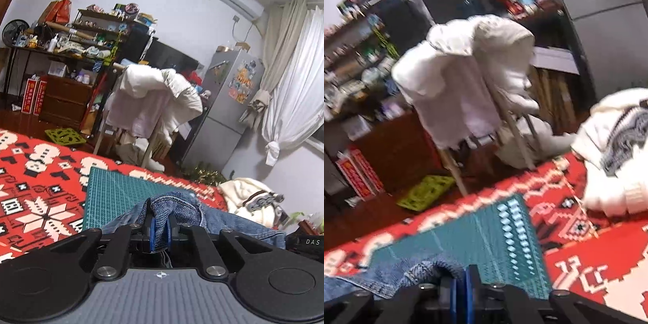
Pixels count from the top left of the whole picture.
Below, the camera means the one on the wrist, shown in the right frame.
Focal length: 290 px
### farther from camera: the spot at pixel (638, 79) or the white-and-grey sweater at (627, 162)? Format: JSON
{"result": "spot at pixel (638, 79)"}

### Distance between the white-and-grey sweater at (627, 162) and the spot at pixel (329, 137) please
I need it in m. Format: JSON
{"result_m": 2.44}

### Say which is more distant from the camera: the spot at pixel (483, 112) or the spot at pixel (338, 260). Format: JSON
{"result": "spot at pixel (483, 112)"}

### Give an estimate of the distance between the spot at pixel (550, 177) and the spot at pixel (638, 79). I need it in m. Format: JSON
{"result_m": 1.46}

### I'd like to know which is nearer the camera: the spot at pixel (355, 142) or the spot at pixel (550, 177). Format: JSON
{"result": "spot at pixel (550, 177)"}

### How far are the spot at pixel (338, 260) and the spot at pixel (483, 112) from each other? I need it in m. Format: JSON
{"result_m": 0.73}

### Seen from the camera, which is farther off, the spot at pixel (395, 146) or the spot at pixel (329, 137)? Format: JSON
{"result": "spot at pixel (329, 137)"}

